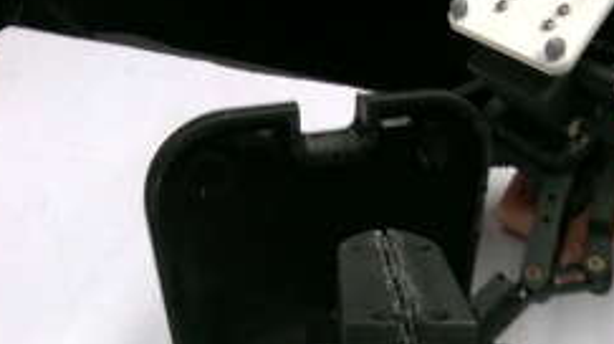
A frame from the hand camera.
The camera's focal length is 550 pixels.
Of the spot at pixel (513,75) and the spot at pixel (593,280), the spot at pixel (513,75) is higher.
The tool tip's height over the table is 13 centimetres.
